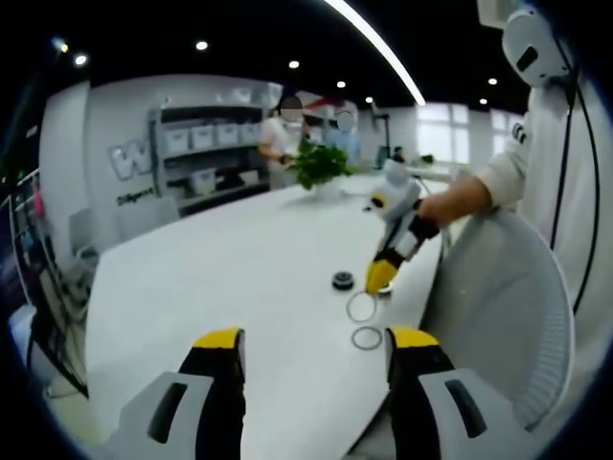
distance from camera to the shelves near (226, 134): 2.051 meters
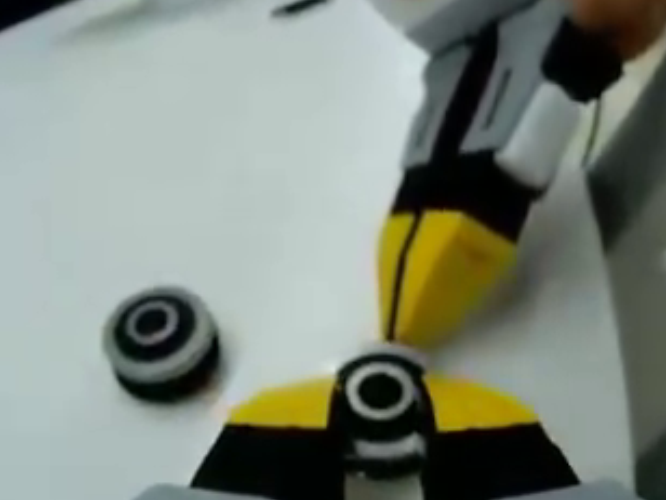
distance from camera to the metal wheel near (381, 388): 0.134 meters
